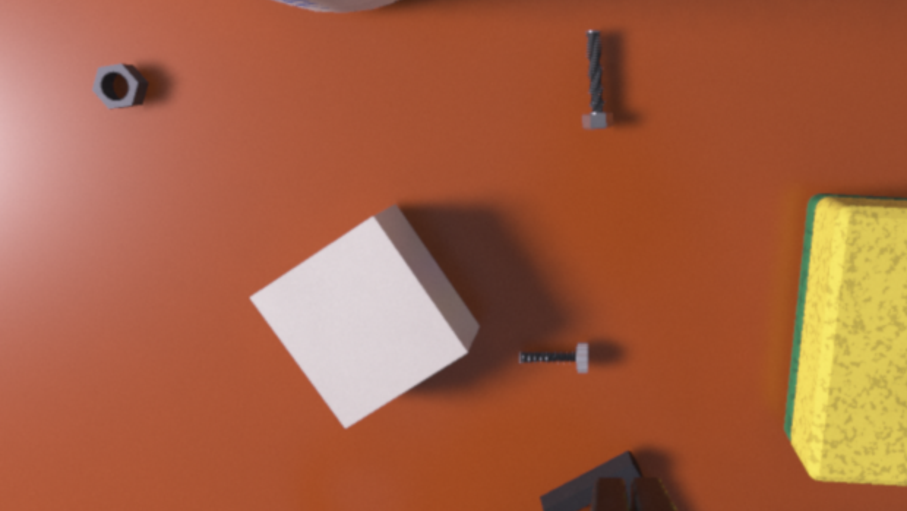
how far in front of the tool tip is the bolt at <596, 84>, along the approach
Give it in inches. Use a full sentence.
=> The gripper's remaining advance to be level with the bolt at <596, 84> is 2.6 in.
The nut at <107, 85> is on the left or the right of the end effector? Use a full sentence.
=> Relative to my fingers, the nut at <107, 85> is on my left.
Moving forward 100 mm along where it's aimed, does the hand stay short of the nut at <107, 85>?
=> no
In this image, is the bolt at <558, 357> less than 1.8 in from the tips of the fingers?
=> no
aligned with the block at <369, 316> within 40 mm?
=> no
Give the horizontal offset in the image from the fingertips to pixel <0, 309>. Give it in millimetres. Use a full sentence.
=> I need to move sideways to line up with pixel <0, 309>, and the move is 153 mm to the left.
